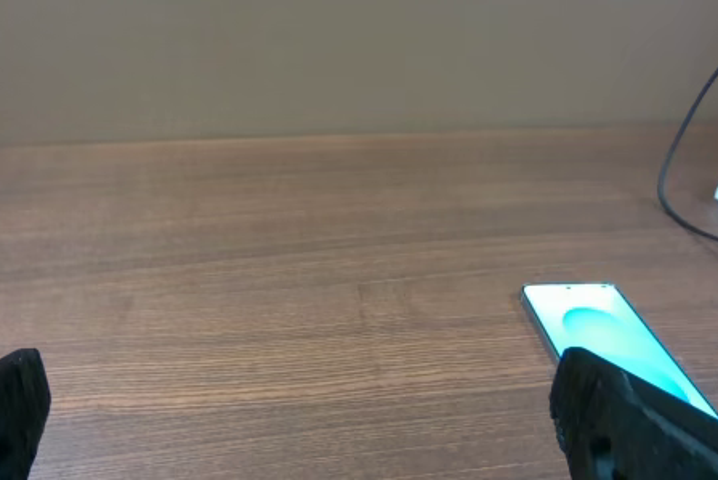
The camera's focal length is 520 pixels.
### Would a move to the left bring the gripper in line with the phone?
nope

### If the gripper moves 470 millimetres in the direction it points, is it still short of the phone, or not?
nope

